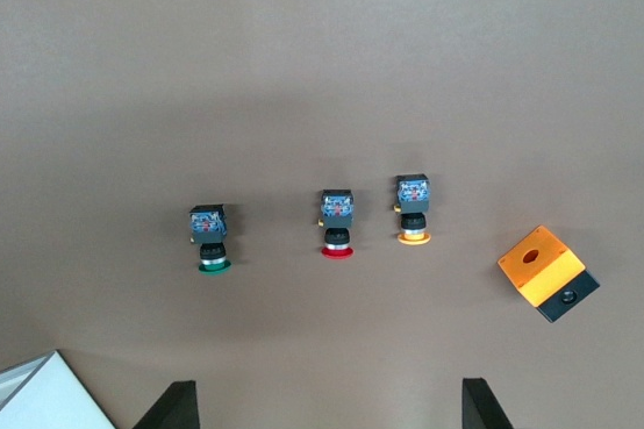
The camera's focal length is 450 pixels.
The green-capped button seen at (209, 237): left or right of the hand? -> Relative to my fingers, the green-capped button seen at (209, 237) is on my left.
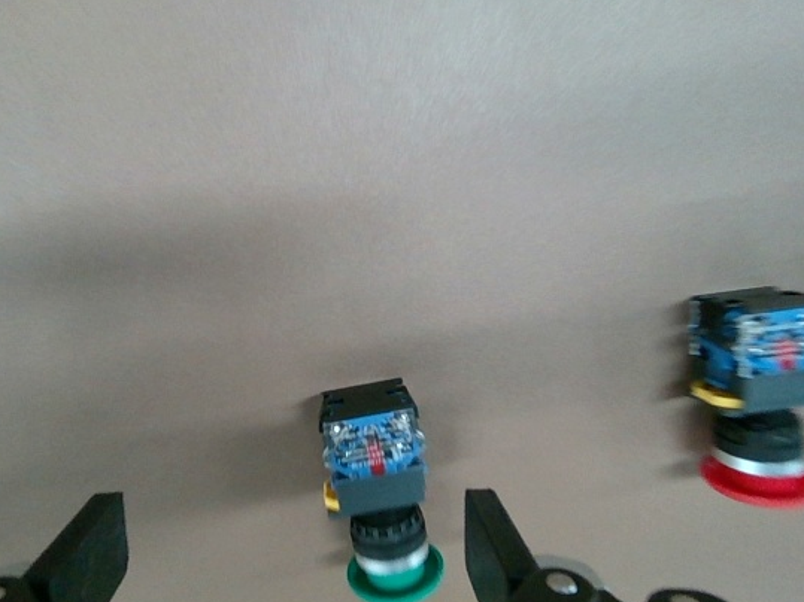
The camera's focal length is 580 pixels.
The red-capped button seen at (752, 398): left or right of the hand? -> Relative to my fingers, the red-capped button seen at (752, 398) is on my right.
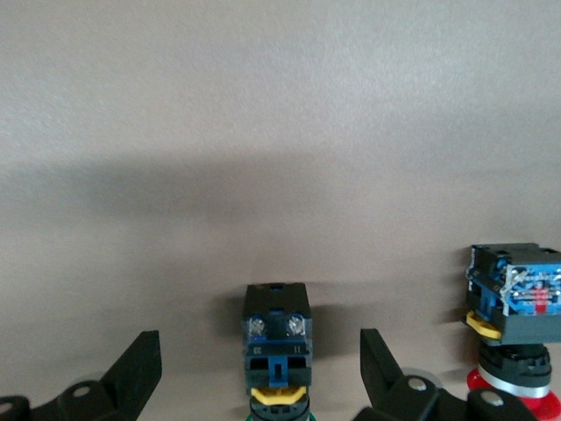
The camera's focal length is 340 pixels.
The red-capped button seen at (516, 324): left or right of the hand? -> Relative to my fingers, the red-capped button seen at (516, 324) is on my right.
